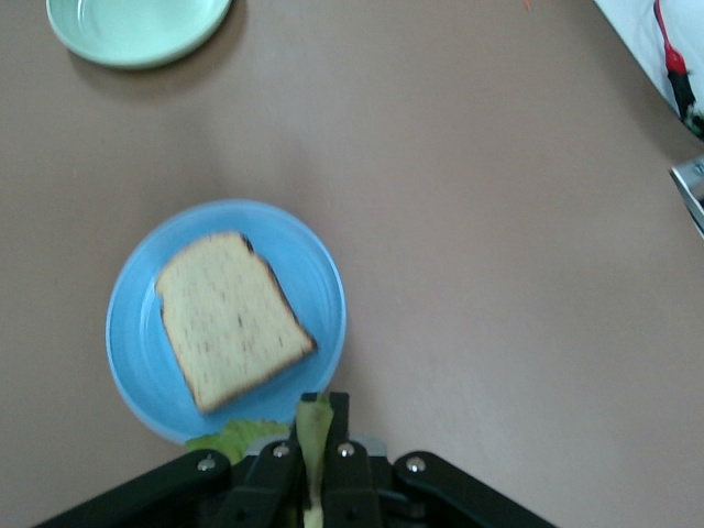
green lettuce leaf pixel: column 314, row 422
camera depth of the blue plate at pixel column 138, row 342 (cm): 34.7
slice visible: true
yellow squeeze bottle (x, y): no yellow squeeze bottle in view
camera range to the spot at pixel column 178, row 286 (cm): 35.2
